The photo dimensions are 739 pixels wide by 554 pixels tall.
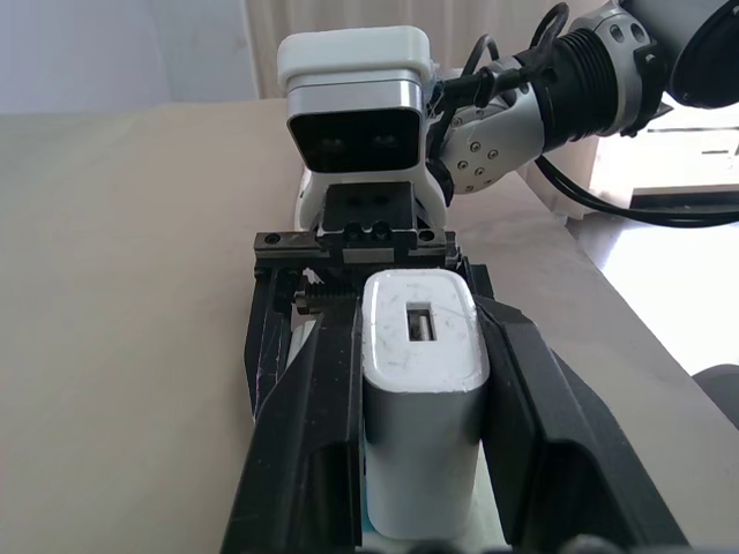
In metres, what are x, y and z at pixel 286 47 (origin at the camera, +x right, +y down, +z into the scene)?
(-0.024, -0.067, 0.131)

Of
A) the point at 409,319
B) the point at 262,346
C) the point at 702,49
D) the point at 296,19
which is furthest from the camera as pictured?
the point at 296,19

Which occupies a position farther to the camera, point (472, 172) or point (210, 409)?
point (472, 172)

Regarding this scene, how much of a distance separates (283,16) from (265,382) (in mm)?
1259

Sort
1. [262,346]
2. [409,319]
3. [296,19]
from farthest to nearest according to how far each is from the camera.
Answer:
1. [296,19]
2. [262,346]
3. [409,319]

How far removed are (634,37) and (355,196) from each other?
17.4cm

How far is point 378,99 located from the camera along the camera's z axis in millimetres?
131

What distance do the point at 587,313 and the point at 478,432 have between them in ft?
0.543

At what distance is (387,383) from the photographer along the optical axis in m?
0.074

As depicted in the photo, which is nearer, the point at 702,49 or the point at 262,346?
the point at 262,346

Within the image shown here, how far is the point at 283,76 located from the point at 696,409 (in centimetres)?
19.0

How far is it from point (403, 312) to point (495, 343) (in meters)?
0.019

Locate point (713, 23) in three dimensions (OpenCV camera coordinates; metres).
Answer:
(0.159, -0.118, 0.208)

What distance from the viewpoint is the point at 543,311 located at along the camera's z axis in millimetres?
224

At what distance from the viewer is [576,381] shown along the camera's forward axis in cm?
7.0

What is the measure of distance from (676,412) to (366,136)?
154mm

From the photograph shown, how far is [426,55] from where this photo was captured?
0.432 feet

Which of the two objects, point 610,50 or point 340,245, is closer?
point 340,245

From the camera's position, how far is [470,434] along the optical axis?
79mm

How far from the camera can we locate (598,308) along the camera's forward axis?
0.224m

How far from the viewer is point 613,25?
0.747ft

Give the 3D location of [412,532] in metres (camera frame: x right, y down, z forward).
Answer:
(0.009, 0.054, 0.095)

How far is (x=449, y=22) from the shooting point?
114.9cm
